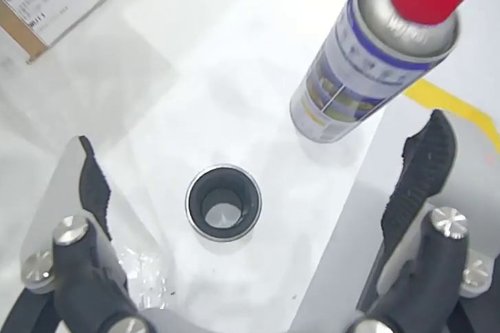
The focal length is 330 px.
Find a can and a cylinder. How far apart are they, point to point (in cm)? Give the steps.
Can: at (378, 57), depth ≈ 17.1 cm
Cylinder: at (222, 202), depth ≈ 28.4 cm
Gap in the image plane ≈ 14.2 cm
Depth gap = 28.4 - 17.1 = 11.3 cm
Total distance = √(gap in the image plane² + depth gap²) = √(14.2² + 11.3²) = 18.1 cm
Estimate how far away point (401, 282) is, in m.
0.069
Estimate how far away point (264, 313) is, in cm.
25.9
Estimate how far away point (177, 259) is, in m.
0.266
